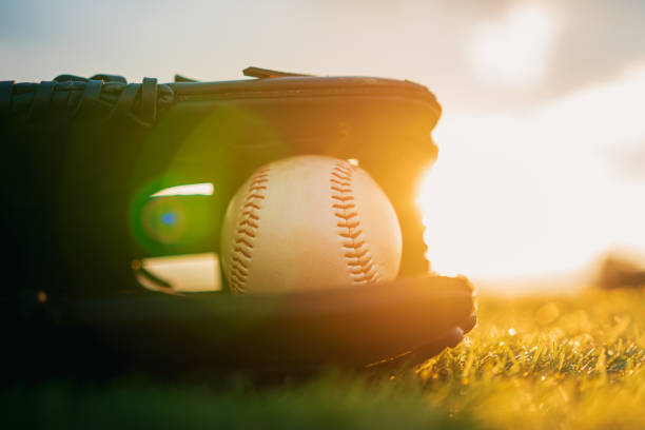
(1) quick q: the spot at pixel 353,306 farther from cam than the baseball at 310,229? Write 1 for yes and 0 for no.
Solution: 0
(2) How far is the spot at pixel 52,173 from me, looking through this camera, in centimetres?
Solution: about 24.8 centimetres
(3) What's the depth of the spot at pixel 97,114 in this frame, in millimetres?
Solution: about 225 millimetres
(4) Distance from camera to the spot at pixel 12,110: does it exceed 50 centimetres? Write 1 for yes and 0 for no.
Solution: 0
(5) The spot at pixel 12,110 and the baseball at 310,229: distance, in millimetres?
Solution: about 121 millimetres
